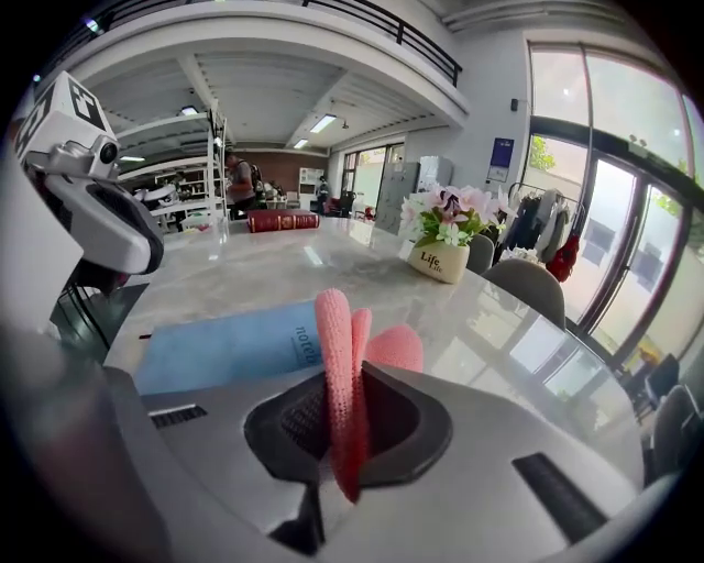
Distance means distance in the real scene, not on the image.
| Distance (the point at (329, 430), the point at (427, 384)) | 0.063 m |
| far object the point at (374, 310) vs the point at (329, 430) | the point at (374, 310) |
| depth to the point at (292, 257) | 0.317 m |
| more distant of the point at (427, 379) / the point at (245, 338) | the point at (245, 338) |
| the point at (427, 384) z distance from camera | 0.068 m |
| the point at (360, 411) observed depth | 0.082 m |
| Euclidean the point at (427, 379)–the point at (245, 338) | 0.151 m |
